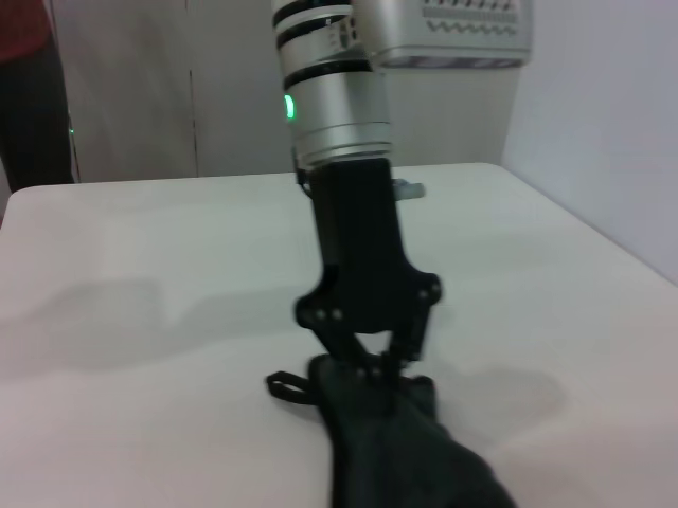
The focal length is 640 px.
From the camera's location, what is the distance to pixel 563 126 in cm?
73.8

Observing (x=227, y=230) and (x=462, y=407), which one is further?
(x=227, y=230)

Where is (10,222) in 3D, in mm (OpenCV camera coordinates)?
(-312, -31, 602)

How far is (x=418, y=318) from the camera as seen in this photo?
343 mm

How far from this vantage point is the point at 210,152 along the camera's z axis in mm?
1983

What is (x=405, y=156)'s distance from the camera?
1.405 m

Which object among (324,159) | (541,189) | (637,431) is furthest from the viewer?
(541,189)

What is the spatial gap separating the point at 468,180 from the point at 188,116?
130.9 centimetres

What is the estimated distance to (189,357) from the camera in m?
0.455

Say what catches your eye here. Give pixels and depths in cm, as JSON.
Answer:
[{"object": "rag", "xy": [408, 456], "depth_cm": 30.5}]

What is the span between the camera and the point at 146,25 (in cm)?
173.7

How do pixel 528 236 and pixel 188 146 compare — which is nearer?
pixel 528 236

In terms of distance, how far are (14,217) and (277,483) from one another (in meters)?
0.405

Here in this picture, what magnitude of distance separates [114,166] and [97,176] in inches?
2.27

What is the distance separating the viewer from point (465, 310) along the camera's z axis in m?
0.538

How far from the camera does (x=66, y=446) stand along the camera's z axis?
377 millimetres

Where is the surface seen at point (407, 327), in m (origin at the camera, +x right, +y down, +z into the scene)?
(0.033, 0.038, 0.343)

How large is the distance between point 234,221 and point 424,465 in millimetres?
397
